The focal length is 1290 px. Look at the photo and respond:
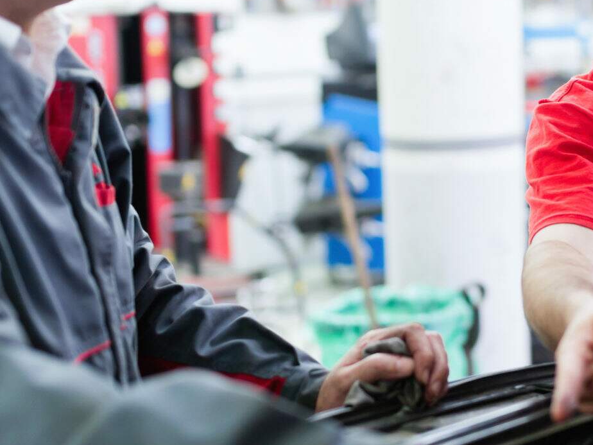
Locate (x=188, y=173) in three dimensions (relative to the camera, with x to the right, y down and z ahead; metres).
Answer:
(-0.47, -0.22, 5.81)

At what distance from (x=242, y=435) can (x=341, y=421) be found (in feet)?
1.61

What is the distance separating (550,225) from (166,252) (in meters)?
4.45

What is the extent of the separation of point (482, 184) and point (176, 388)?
3.46 meters

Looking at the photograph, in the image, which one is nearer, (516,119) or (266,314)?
(516,119)

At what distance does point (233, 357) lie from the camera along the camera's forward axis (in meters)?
1.54

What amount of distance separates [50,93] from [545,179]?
2.58 ft

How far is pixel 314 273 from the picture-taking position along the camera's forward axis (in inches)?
291

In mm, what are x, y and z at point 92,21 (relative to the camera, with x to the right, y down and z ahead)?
(-875, -875, 5746)

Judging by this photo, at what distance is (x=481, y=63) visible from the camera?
4.24 metres

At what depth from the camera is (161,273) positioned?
159 cm

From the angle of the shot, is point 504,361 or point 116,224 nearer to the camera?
point 116,224

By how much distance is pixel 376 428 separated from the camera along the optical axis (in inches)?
52.5

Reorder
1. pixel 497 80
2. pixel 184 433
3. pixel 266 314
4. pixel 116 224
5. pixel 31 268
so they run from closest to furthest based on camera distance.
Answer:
pixel 184 433, pixel 31 268, pixel 116 224, pixel 497 80, pixel 266 314

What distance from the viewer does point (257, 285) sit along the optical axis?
6.62 m

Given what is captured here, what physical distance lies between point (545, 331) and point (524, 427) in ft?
1.25

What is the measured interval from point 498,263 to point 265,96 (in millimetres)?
3376

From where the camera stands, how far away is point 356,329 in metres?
4.12

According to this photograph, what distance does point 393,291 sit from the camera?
421 centimetres

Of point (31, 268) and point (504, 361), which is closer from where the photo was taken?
point (31, 268)

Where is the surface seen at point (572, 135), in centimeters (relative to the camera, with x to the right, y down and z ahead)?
(41, -13, 188)

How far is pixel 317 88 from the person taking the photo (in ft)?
25.3

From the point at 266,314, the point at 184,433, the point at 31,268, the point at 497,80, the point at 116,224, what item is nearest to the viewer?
the point at 184,433
